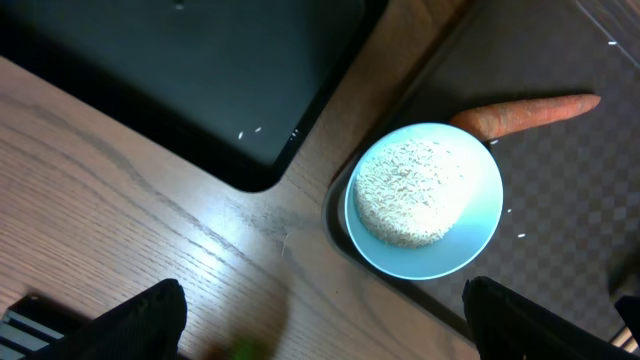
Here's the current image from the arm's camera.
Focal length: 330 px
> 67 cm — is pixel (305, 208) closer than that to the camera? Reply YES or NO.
YES
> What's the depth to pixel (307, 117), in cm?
26.8 cm
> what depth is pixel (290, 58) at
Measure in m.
0.259 m
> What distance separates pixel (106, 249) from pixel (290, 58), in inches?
9.0 in
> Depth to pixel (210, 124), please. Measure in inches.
10.4 in
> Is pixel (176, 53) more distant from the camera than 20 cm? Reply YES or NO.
YES
